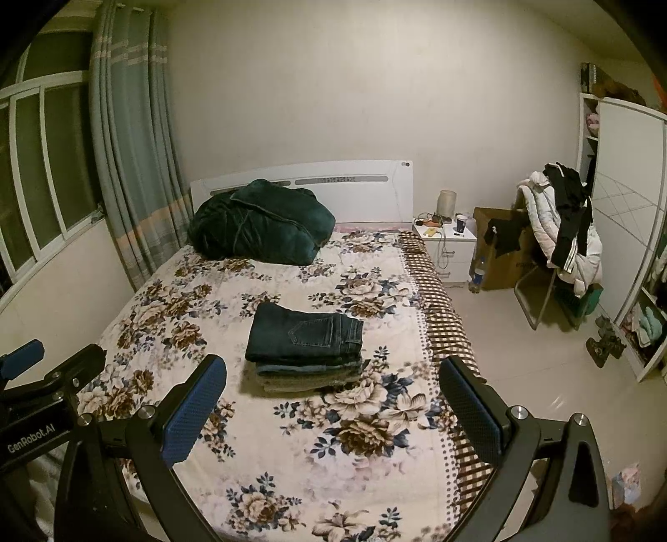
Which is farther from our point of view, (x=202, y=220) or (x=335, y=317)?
(x=202, y=220)

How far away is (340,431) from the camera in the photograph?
63.9 cm

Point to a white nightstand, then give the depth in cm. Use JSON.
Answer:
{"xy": [449, 242], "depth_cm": 168.9}

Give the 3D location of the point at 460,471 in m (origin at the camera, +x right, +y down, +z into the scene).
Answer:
(0.339, 0.495, 0.482)

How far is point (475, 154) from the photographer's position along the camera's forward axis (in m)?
1.61

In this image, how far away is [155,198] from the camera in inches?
58.46

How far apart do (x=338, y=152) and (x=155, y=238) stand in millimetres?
1485

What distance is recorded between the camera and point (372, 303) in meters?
1.11

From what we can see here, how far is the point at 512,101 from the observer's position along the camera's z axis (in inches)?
50.74

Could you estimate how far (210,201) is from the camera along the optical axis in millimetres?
1674

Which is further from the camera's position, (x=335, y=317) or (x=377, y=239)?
(x=377, y=239)

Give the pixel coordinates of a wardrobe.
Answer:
(625, 200)

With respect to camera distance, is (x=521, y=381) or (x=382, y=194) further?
(x=382, y=194)

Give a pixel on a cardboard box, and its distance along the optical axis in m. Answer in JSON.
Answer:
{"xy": [499, 254], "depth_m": 1.597}

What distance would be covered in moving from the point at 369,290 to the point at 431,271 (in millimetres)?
387

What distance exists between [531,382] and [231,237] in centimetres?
203.3

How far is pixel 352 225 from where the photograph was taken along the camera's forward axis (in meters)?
1.84

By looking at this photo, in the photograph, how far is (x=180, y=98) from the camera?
1.39 m

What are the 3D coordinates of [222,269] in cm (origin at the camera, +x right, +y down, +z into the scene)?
(-62.8, -8.7, 137.7)

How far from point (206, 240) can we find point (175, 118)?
1230 mm
